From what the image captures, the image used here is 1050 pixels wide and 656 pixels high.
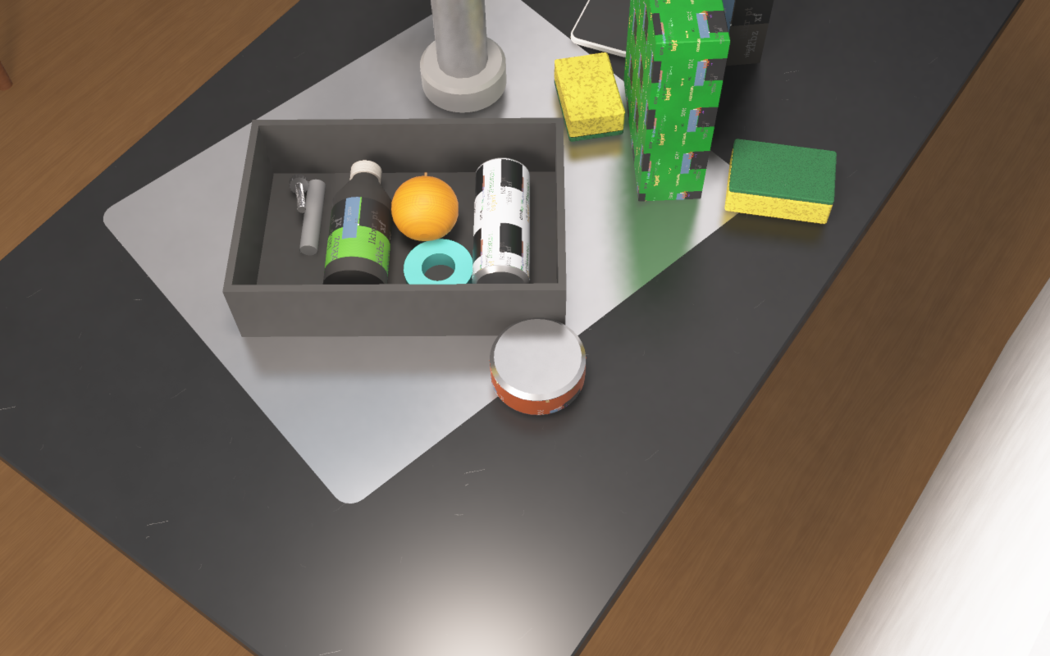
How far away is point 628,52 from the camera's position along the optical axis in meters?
1.163

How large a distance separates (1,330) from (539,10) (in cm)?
65.8

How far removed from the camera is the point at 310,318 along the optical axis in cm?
103.1

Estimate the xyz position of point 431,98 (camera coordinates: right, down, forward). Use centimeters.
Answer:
(-9.8, -24.1, 120.1)

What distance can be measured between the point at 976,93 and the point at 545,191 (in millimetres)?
1314

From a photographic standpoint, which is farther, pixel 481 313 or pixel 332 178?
pixel 332 178

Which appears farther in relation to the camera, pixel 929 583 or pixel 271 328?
pixel 271 328

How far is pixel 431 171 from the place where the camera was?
115.5cm

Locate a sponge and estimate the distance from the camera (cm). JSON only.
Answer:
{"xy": [589, 97], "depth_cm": 116.6}

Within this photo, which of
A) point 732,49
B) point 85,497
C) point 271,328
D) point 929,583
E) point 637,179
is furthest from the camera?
point 732,49

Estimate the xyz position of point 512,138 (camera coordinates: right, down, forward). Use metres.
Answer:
(-0.012, -0.184, 1.113)

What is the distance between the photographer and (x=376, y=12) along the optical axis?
1286 millimetres

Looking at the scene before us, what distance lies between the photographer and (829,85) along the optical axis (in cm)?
121.7

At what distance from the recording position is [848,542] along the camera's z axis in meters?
1.661

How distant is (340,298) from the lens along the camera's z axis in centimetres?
100.4

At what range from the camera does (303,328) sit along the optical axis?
41.16 inches

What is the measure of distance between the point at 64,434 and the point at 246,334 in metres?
0.180

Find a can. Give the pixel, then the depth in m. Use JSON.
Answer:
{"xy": [537, 366], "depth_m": 0.997}

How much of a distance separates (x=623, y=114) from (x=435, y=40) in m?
0.206
